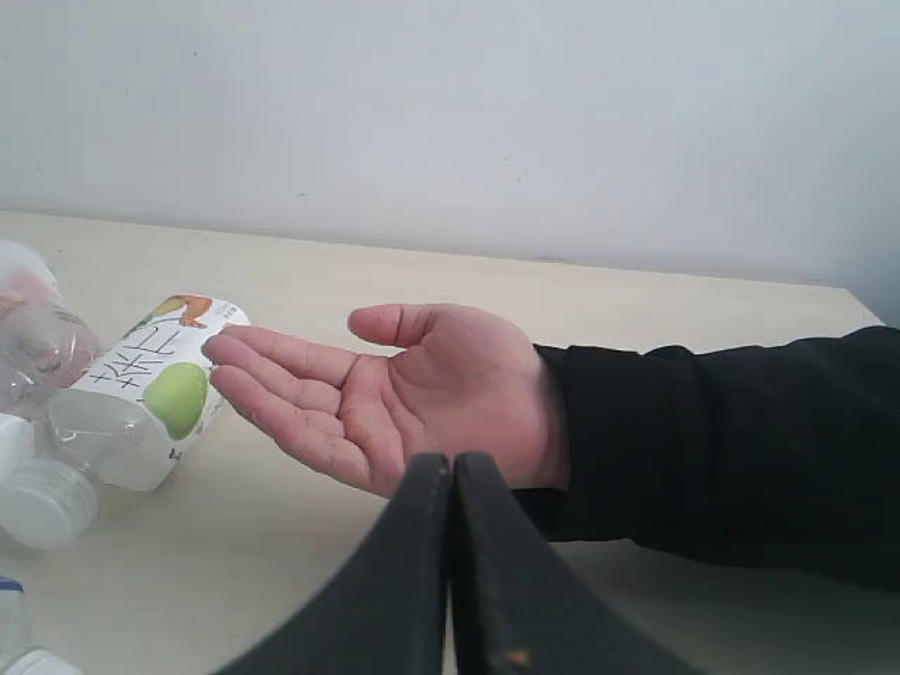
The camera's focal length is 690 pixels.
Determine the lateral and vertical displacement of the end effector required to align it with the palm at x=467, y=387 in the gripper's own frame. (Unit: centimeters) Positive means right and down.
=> 0.8, 5.1
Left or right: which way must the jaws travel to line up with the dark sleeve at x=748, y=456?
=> right
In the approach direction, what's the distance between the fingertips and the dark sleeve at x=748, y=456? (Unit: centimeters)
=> 12.9
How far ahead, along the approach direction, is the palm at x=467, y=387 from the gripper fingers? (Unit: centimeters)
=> 14.5
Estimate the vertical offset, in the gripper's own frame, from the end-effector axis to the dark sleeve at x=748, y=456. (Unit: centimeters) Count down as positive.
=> 7.2
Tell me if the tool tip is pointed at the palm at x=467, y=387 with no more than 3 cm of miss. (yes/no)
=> No
